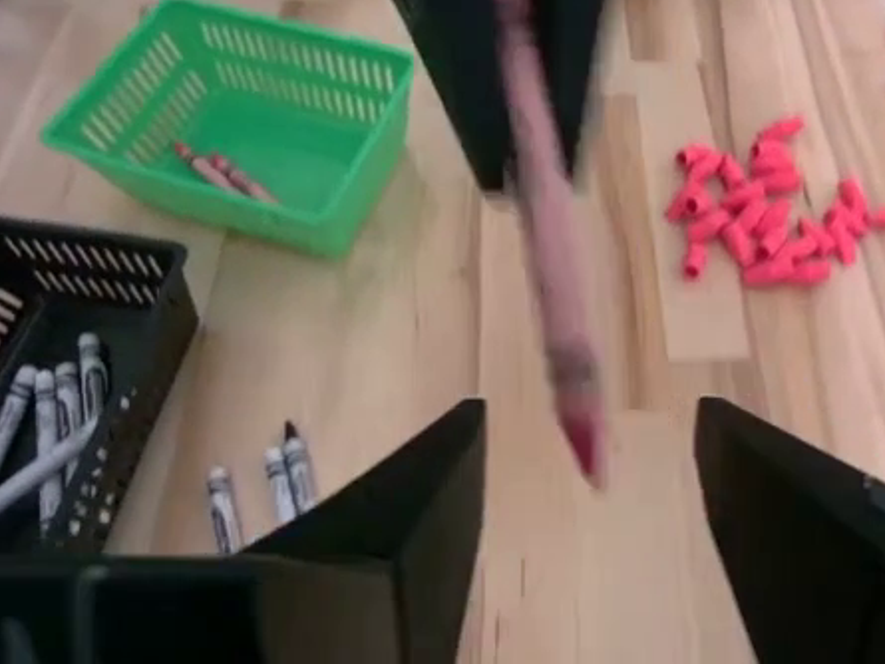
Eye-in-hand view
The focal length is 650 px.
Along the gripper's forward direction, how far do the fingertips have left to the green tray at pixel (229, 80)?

12.3in.

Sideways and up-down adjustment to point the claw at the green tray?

Left: 7.7in and up: 2.0in.

